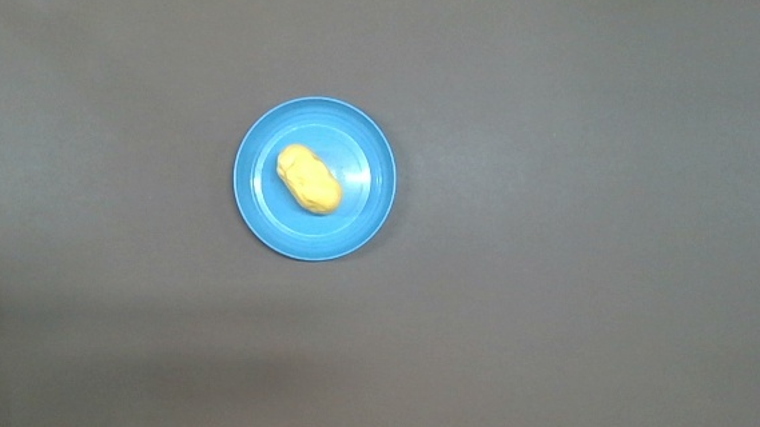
Input: is the yellow potato at [303, 172] thinner than 1 inch across
True or false?
Output: False.
Input: Quick check: the plate at [334, 128] wider than 19 inches? True or false?
Output: False.
Input: wondering how long the yellow potato at [303, 172] is
Give it in inches. No need to be exact.
Output: 4
Input: At what distance from the camera does the plate at [334, 128] appear (inches)? No need to be exact.
Output: 25
